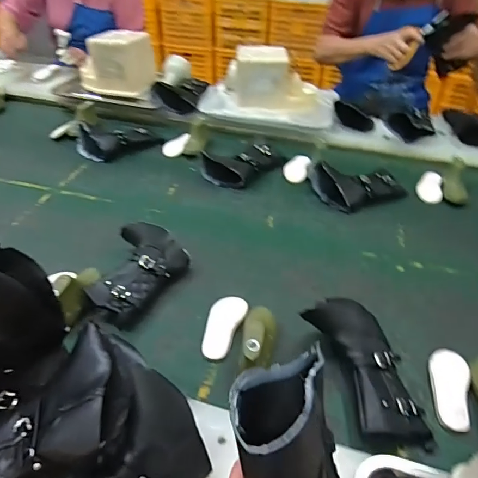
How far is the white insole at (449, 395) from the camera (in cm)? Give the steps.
Opposite edges: (449, 350), (449, 430)
True size ≈ 11.5 cm
Size in pixels = 430 − 350 = 80 px
Focal length ≈ 420 px
Depth = focal length × true size ÷ size in pixels = 420 × 11.5 ÷ 80 = 60.4 cm
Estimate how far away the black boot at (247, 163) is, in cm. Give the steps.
Opposite edges: (201, 172), (283, 160)
True size ≈ 21.0 cm
Size in pixels = √((283 − 201)² + (172 − 160)²) = 83 px
Depth = focal length × true size ÷ size in pixels = 420 × 21.0 ÷ 83 = 106.3 cm
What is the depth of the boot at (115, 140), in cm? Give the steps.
Opposite edges: (78, 135), (163, 143)
True size ≈ 23.1 cm
Size in pixels = √((163 − 78)² + (143 − 135)²) = 85 px
Depth = focal length × true size ÷ size in pixels = 420 × 23.1 ÷ 85 = 114.1 cm
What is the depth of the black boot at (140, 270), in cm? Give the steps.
Opposite edges: (95, 313), (173, 237)
True size ≈ 19.4 cm
Size in pixels = √((173 − 95)² + (313 − 237)²) = 109 px
Depth = focal length × true size ÷ size in pixels = 420 × 19.4 ÷ 109 = 74.8 cm
